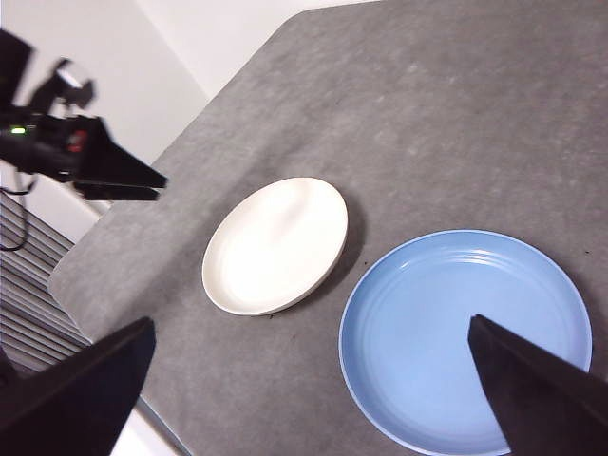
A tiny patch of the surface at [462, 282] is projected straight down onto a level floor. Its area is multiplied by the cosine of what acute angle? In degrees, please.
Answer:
6 deg
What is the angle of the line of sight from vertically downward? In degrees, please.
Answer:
47 deg
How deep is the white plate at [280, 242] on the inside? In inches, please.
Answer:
0.7 inches
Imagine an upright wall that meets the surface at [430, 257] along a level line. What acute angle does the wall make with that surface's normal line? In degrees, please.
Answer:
32 deg
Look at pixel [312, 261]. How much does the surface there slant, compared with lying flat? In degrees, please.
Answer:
4 deg
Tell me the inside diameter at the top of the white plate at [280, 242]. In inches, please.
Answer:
7.4 inches
